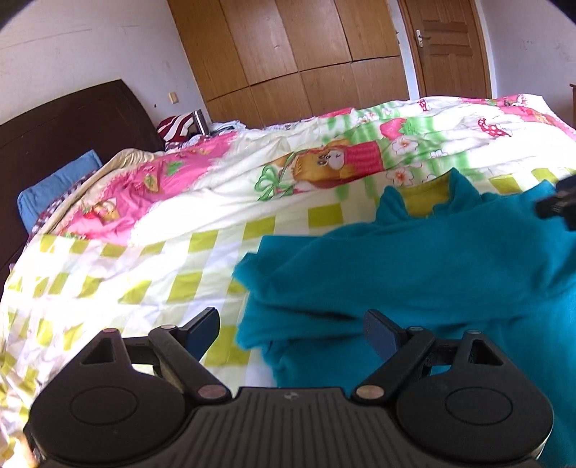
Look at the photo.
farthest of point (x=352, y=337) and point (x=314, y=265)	Point (x=314, y=265).
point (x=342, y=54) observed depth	157.1 centimeters.
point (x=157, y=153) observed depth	104.0 centimeters.
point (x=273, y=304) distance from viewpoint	23.6 centimeters.
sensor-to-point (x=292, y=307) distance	23.1 centimeters.
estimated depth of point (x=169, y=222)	50.6 centimeters.
